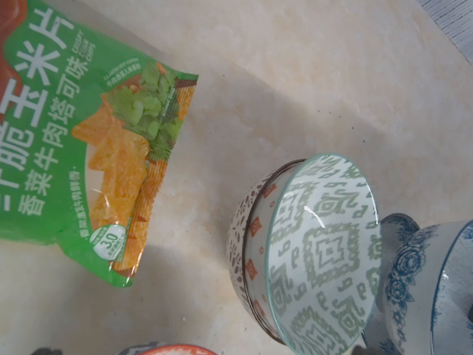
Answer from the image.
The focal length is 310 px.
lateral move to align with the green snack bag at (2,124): 8 cm left
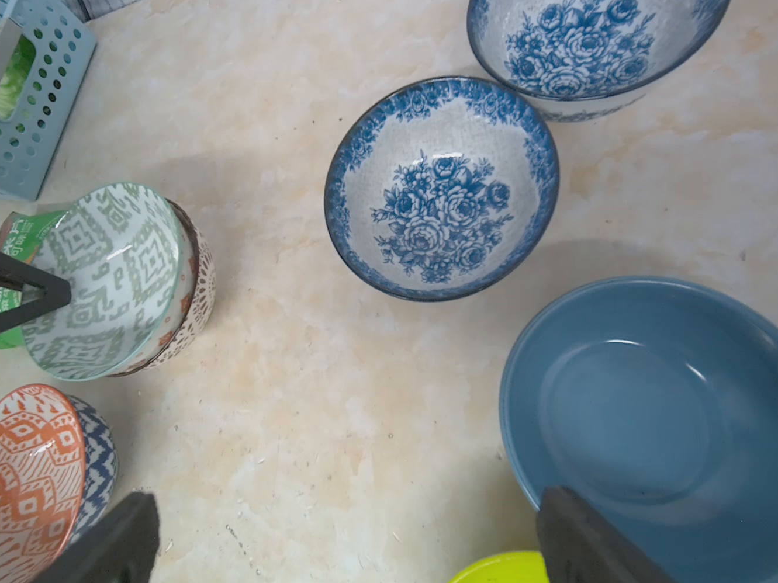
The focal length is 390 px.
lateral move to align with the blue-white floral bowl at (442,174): 6 cm right
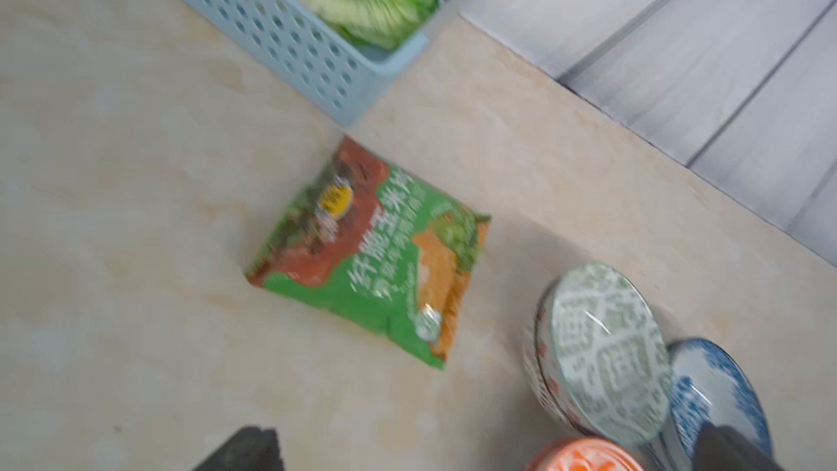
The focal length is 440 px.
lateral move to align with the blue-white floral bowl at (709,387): 21 cm right
